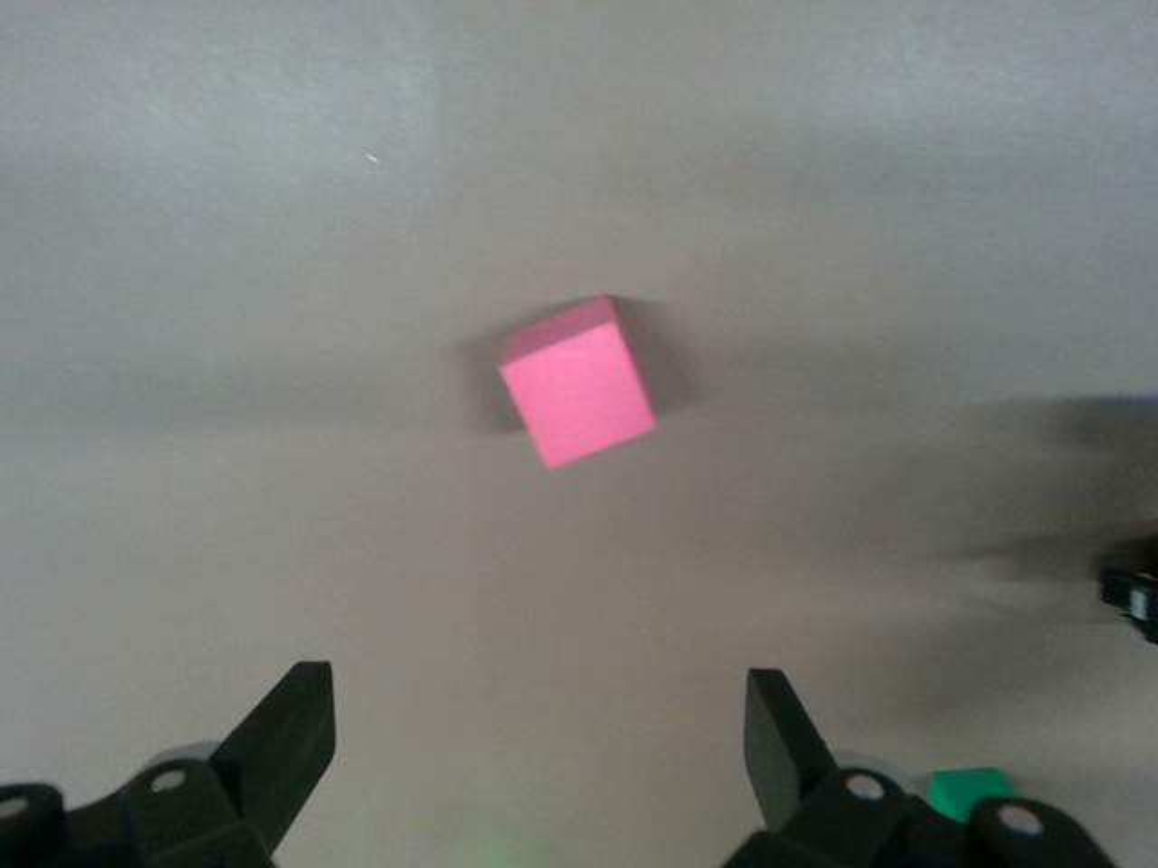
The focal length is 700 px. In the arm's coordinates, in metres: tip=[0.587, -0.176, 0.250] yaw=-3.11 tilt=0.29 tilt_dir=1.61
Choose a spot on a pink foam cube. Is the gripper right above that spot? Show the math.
Pink foam cube: pixel (579, 382)
Where the gripper would land: (561, 420)
Error right in the picture ≈ 0.010 m
Error up in the picture ≈ 0.020 m
Picture right, in the arm's axes = (cos(yaw), sin(yaw)) = (cos(-3.11), sin(-3.11)) = (-1.000, -0.032)
Picture up, in the arm's axes = (-sin(yaw), cos(yaw)) = (0.032, -1.000)
Move = error right × picture right + error up × picture up = 0.010 × (-1.000, -0.032) + 0.020 × (0.032, -1.000) = (-0.009, -0.020) m
Goal = tip + move = (0.587, -0.176) + (-0.009, -0.020) = (0.578, -0.196) m
Length of the move = √((-0.009)² + (-0.020)²) = 0.022 m
Lined up (within 0.02 m)? 0.022 ≥ 0.02, so no
